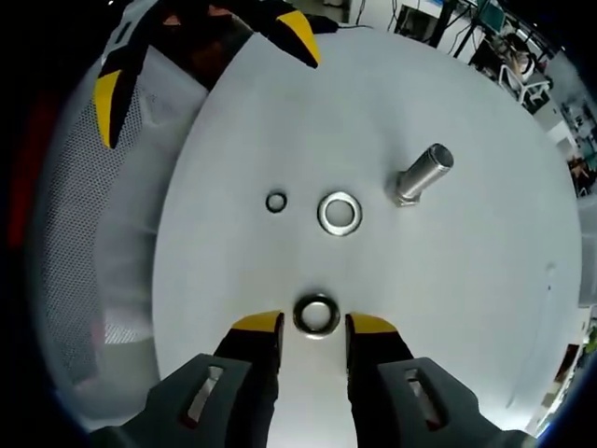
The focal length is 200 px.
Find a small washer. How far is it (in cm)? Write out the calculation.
Pixel: (339, 231)
Opposite edges: (330, 194), (349, 233)
Size in the image = √((349 - 330)² + (233 - 194)²) = 43 px
Real size ≈ 3.4 cm
Depth = focal length × real size / size in the image = 200 × 3.4 / 43 = 15.8 cm
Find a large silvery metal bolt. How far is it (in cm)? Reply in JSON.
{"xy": [436, 161], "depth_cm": 9.0}
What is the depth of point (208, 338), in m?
0.13
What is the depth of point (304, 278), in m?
0.14
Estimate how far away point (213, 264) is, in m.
0.14
